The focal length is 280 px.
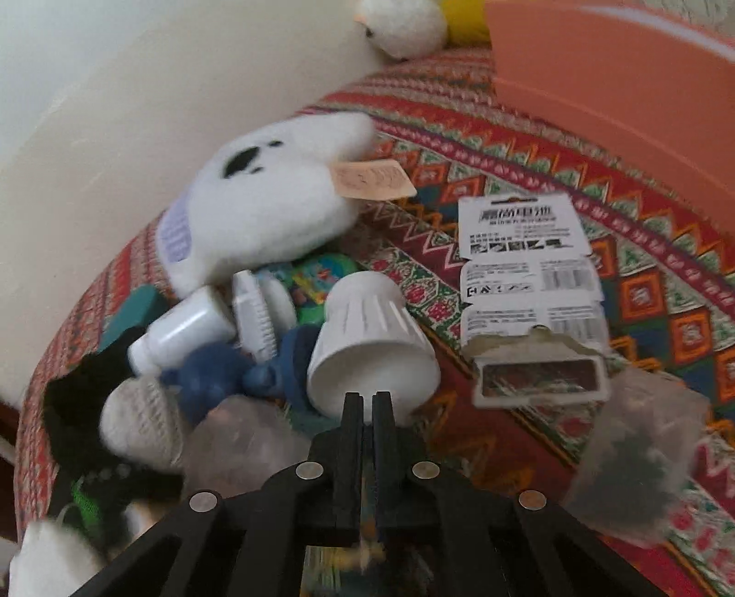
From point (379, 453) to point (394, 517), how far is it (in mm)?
22

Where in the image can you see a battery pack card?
(528, 261)

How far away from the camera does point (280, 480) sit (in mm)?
66

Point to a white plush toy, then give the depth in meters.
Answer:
[271,197], 0.132 meters

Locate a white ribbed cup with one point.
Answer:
[367, 340]

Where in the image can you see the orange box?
(619, 92)

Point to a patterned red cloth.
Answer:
(505, 137)

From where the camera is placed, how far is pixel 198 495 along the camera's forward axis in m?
0.056

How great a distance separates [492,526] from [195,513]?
0.076m

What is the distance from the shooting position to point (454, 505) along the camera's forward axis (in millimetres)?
56

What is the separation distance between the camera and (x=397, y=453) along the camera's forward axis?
0.249ft

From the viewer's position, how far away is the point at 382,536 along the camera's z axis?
0.056 m

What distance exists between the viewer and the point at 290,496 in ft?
0.197

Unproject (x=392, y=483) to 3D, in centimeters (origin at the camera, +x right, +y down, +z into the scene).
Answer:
(0.8, 4.7, 6.6)

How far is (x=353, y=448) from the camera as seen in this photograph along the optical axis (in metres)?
0.078

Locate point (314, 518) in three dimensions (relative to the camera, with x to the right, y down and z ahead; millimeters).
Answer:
(-13, 54, 58)

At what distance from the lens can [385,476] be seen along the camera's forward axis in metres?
0.068

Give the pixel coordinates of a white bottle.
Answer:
(183,331)
